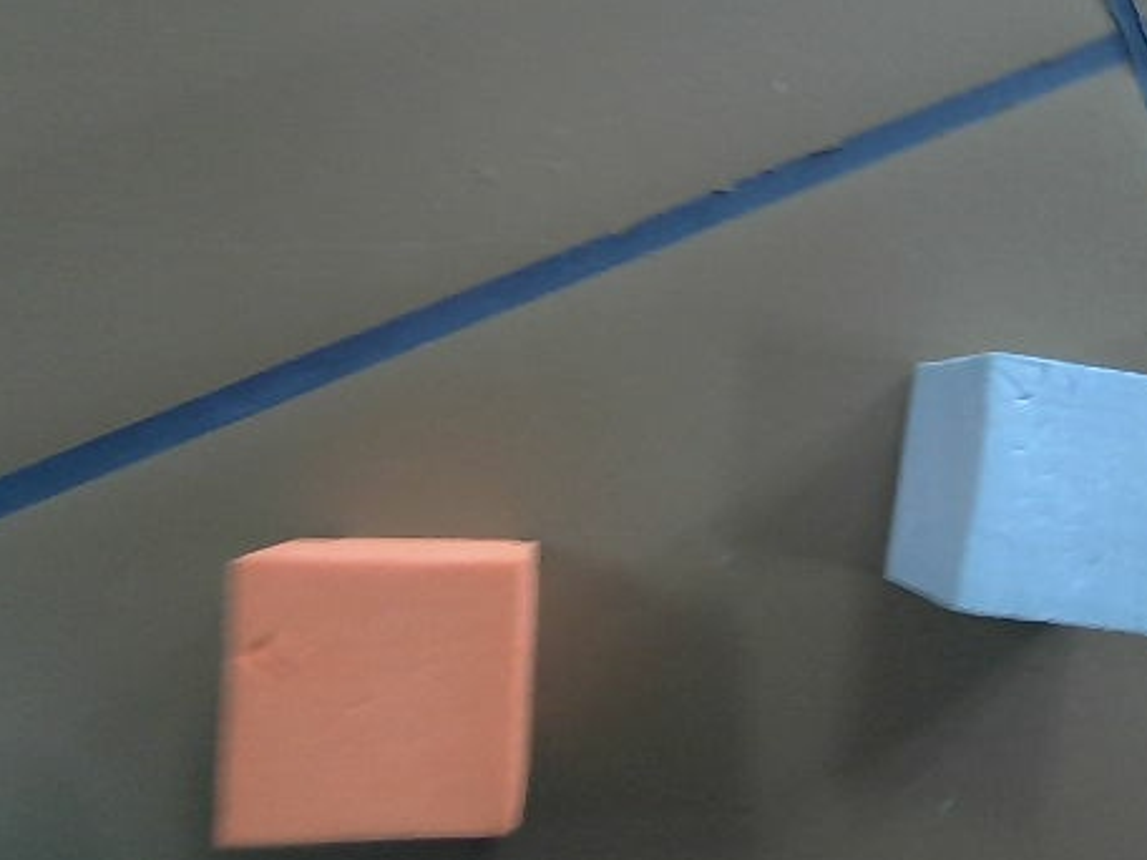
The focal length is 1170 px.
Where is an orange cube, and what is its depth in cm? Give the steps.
Location: (381, 652)
Endpoints: (226, 690), (532, 698)
Size in pixels = sqrt((532 - 226)^2 + (698 - 690)^2) = 306 px
True size: about 6.6 cm
Distance from the camera = focal length * true size / size in pixels = 1170 * 6.6 / 306 = 25.2 cm
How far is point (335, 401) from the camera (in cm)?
31.7
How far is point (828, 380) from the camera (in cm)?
33.5
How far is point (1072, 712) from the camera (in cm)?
33.9
